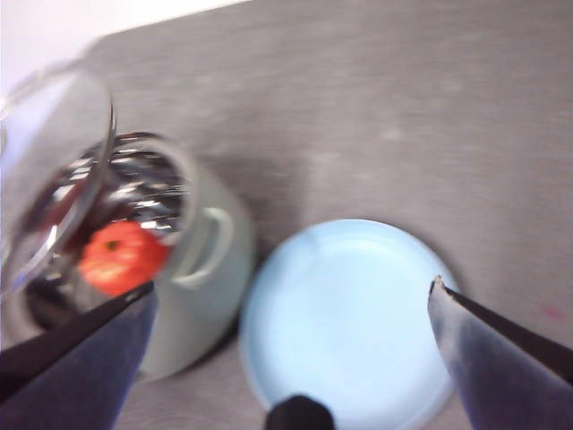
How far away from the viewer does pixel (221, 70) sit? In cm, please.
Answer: I'd estimate 69.3 cm.
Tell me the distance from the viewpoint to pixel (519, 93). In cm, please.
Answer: About 43.3 cm from the camera.
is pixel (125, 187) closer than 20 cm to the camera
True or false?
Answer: False
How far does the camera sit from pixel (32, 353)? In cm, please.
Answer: That's 8.2 cm.
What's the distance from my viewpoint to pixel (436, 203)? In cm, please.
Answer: Looks like 40.8 cm.
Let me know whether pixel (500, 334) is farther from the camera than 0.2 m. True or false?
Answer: False
